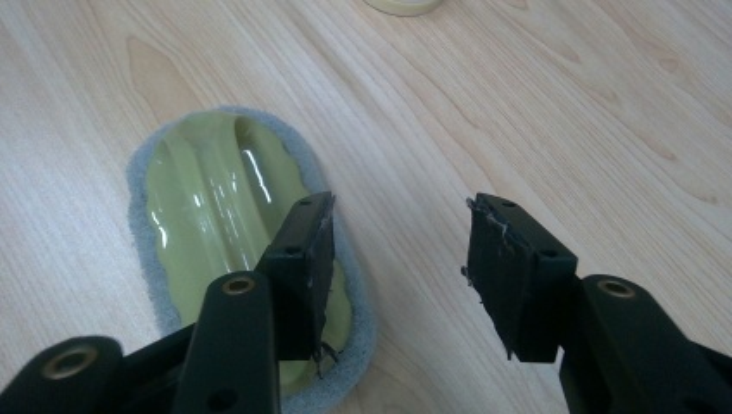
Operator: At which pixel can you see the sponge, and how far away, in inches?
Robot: x=214, y=199, 5.2 in
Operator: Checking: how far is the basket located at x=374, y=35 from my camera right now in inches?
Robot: The camera can't see the basket from here.
